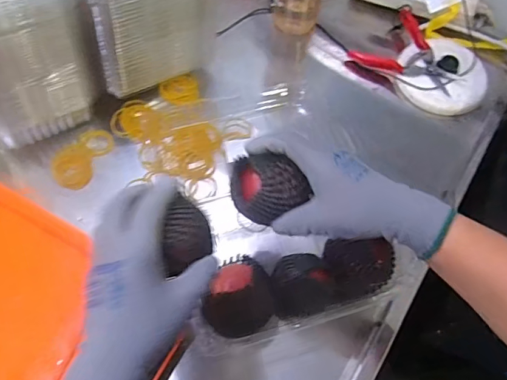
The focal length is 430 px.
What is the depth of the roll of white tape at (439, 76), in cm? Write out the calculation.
Opposite edges: (393, 80), (488, 80)
Physical span ≈ 15.2 cm
Span in pixels = 488 - 393 = 95 px
Depth = focal length · physical span / span in pixels = 430 · 15.2 / 95 = 68.8 cm
